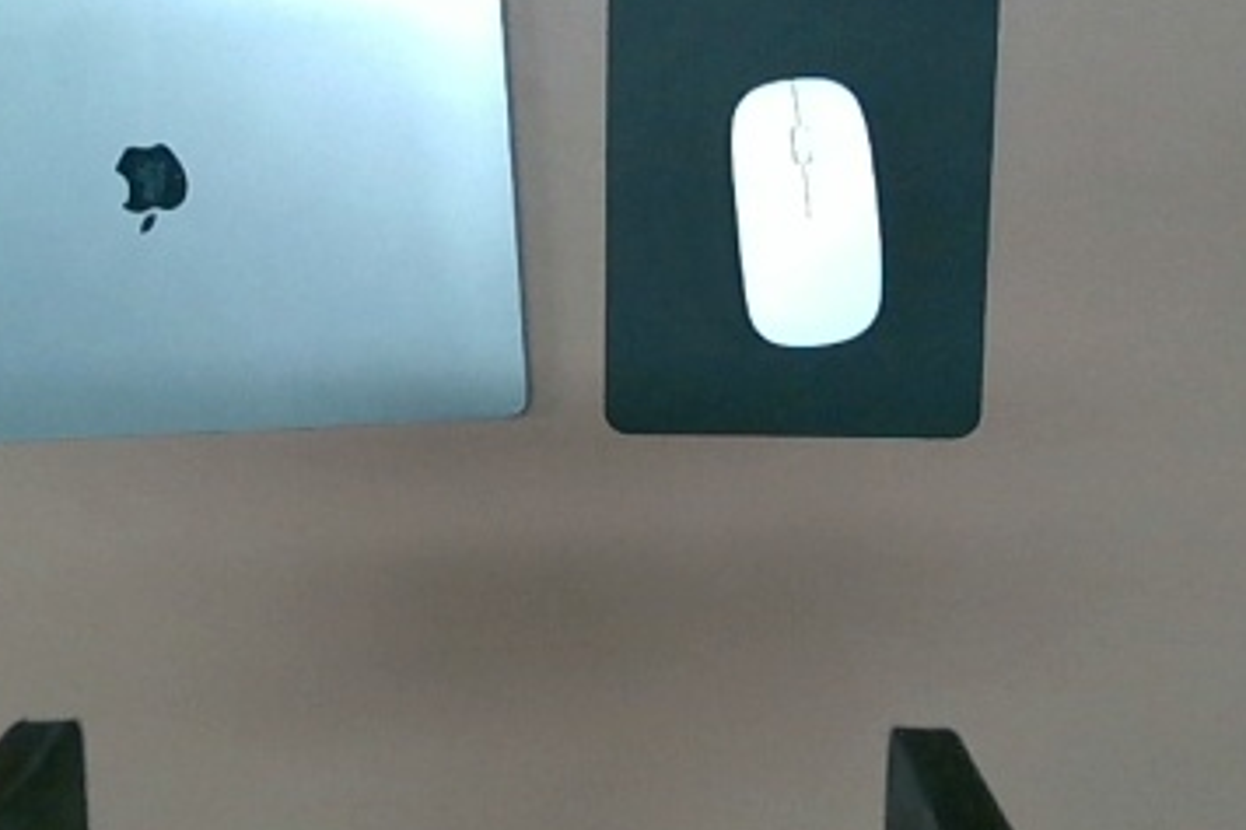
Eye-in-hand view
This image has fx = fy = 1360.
I'd like the real length of the white mouse seen at (x=810, y=215), please. No need to be exact.
Answer:
11 cm
how wide would u say the white mouse seen at (x=810, y=215) is
No need to be exact.
Answer:
6 cm
